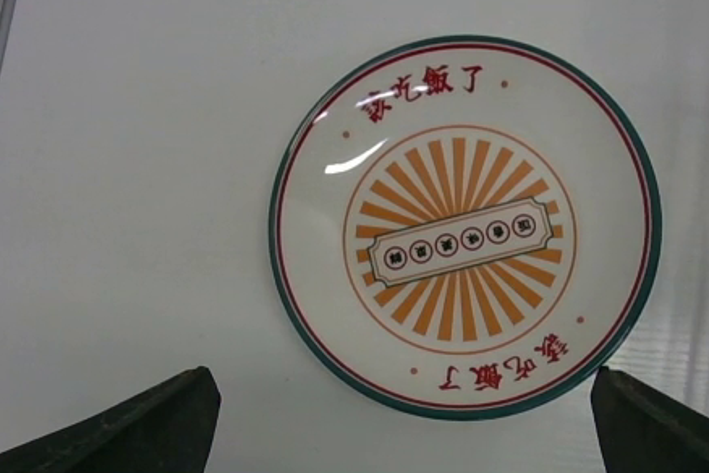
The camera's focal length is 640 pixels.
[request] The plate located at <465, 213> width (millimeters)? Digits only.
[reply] 202
